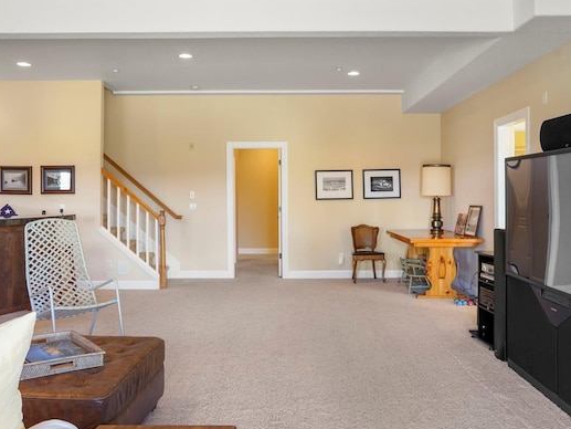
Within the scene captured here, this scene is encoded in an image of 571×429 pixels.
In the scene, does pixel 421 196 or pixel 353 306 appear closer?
pixel 353 306

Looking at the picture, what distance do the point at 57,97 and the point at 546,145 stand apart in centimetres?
603

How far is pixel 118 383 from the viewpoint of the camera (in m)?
1.98

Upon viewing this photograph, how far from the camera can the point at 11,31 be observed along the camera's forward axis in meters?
3.63

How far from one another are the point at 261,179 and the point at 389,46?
577 cm

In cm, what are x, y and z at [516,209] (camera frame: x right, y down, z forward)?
(165, -4, 301)

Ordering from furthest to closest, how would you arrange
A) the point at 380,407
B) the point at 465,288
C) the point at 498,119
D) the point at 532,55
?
the point at 465,288, the point at 498,119, the point at 532,55, the point at 380,407

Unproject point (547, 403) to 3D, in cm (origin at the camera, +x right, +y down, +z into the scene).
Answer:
(160, 115, 258)

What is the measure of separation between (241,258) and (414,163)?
171 inches

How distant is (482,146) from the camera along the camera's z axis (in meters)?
5.29

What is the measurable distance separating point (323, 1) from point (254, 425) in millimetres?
3162

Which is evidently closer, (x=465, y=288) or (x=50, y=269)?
(x=50, y=269)

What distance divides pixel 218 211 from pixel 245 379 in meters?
4.15

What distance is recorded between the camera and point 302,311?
4.80 metres

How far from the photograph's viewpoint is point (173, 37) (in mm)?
3669

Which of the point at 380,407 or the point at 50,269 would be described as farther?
the point at 50,269

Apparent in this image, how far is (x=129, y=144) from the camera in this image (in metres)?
6.83

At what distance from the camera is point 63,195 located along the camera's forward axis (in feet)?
20.1

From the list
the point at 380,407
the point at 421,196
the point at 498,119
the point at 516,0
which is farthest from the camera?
the point at 421,196

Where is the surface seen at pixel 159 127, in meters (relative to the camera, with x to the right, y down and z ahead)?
(-2.00, -1.38, 6.83)

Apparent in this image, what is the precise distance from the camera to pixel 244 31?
3.54 meters

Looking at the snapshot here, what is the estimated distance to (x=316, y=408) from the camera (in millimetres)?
2541

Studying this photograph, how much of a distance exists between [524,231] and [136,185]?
218 inches
